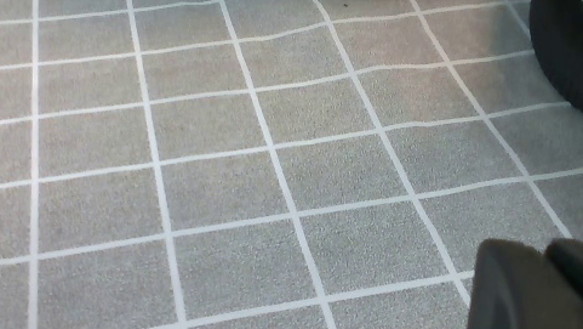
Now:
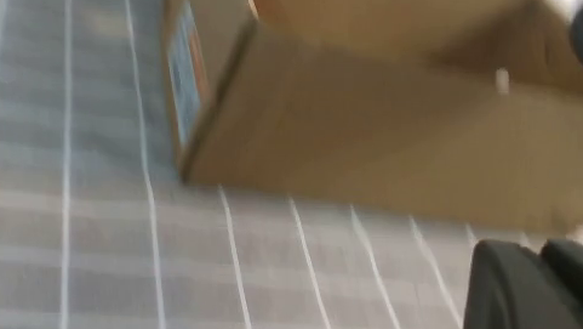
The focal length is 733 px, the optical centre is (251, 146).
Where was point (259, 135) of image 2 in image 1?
out of view
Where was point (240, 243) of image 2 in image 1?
[440, 31]
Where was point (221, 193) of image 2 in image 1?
out of view
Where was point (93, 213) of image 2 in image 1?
[267, 42]
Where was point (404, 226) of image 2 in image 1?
out of view
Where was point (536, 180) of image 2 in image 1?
out of view
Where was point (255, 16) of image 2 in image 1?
out of view
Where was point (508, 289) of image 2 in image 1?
on the gripper
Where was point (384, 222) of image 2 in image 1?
out of view
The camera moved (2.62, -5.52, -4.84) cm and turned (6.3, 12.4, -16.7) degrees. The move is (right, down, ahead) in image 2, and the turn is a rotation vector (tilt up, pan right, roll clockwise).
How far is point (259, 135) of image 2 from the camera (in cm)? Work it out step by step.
In image 1: out of view, so can't triangulate
Depth ≈ 43.8 cm
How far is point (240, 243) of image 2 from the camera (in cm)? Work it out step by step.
In image 1: (440, 31)
Lens distortion: small
Corrected for the turn = (440, 31) rotated by (-6.3, -12.4, 16.7) degrees = (291, 148)
Parallax in y = 148 - 243 = -95 px
Pixels from centre = 148 - 146 = 2 px
Depth = (focal length × move down - pixels from centre × move ahead) / parallax = (733 × (-5.52) - 2 × (-4.84)) / (-95) = (-4046.16 - (-9.68)) / (-95) = -4036.48 / (-95) = 42.5 cm
